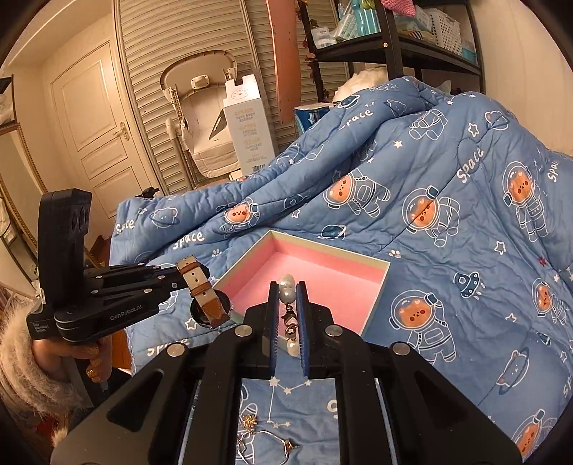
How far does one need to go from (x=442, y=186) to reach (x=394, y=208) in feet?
0.302

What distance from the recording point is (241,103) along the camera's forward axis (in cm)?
54.0

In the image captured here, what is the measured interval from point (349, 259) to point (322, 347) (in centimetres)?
24.3

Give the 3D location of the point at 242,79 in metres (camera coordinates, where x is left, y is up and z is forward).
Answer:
(0.127, 0.446, 0.530)

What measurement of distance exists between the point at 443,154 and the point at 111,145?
2383 mm

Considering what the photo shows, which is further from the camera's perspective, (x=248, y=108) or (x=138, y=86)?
(x=138, y=86)

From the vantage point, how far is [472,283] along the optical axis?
0.791ft

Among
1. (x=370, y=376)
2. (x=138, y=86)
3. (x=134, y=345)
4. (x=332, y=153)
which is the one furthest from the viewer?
(x=138, y=86)

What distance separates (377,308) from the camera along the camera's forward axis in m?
0.265

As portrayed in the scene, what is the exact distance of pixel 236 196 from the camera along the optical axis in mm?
439

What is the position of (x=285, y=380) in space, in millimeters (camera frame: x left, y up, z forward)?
(1, -173, 211)

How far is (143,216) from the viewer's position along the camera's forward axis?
1.254 feet

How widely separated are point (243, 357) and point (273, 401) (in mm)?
193

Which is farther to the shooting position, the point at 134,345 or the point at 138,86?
the point at 138,86

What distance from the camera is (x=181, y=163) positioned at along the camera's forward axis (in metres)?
1.217

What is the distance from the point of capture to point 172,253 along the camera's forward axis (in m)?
0.386

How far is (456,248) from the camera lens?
27.8cm
